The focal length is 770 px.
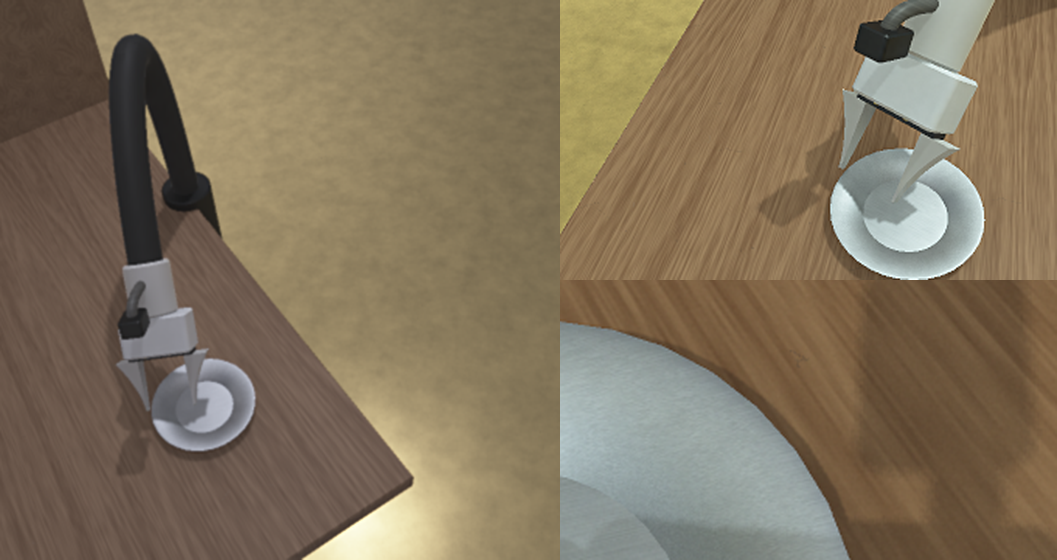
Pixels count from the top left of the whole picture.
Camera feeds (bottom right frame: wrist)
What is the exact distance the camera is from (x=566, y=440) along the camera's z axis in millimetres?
161

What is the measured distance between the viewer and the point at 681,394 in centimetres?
16.0

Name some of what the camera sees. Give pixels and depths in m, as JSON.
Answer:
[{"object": "plate", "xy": [586, 528], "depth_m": 0.156}]

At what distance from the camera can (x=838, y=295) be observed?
7.35 inches

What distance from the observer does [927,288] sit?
188mm

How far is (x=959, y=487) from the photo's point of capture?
6.49 inches
